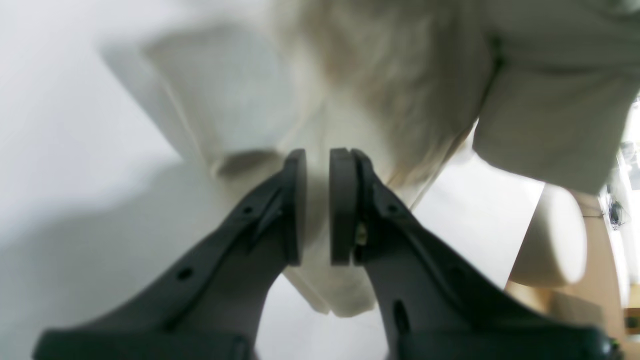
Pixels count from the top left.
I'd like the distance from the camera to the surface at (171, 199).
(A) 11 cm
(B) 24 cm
A
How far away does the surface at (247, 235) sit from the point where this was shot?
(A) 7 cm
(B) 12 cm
A
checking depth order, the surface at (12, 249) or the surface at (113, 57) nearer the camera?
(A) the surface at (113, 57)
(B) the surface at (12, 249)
B
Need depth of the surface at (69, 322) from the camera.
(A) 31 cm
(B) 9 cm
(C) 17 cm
B
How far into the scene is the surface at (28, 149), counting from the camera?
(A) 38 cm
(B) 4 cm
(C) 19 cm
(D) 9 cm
D
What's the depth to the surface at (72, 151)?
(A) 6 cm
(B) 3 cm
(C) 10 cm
C
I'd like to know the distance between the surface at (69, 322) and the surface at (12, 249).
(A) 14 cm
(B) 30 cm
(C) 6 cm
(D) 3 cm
D
